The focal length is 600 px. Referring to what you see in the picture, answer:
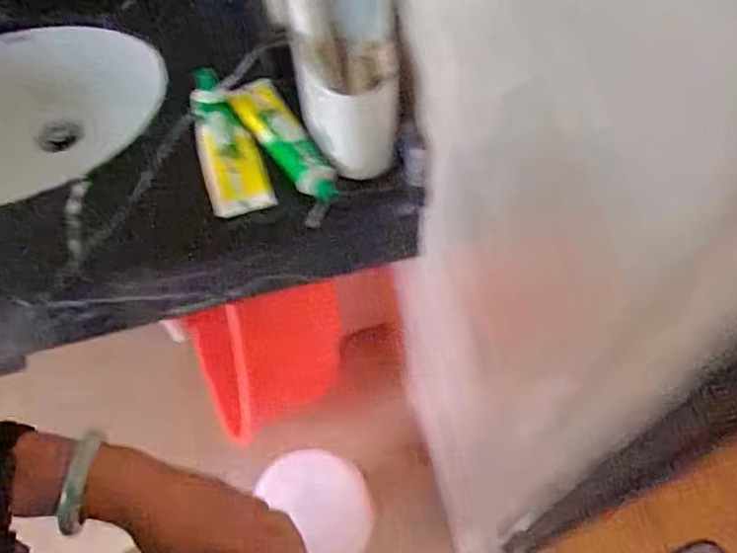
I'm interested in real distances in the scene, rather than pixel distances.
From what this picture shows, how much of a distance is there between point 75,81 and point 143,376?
567mm

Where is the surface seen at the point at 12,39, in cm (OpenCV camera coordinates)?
(-50.7, -33.6, 87.0)

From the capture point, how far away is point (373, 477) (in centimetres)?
133.9

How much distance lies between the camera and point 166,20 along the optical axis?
3.395ft

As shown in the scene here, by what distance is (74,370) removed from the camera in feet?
3.804

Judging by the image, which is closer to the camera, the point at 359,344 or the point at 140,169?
the point at 140,169

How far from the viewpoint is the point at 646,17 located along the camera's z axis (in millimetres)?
748

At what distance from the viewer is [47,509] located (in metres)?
0.414

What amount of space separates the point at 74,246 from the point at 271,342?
1.940 feet

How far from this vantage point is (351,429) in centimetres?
133.3

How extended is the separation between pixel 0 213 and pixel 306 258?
1.102 ft

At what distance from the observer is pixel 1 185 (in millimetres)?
1033

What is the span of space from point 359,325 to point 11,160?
2.186ft

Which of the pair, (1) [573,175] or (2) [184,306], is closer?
(2) [184,306]

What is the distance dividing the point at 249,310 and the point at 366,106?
694 mm

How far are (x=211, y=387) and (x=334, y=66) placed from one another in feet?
2.583

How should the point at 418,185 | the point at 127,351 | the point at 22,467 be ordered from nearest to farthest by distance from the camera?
the point at 22,467, the point at 418,185, the point at 127,351

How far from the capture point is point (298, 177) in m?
0.636

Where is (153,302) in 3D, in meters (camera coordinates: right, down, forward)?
(-0.266, 0.032, 0.752)

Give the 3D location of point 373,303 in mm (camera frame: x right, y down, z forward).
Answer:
(10, 53, 1179)

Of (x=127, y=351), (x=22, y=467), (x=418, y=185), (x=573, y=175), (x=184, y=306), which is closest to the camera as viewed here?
(x=22, y=467)

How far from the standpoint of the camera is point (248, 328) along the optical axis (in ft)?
3.958

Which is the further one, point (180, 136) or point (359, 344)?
point (359, 344)
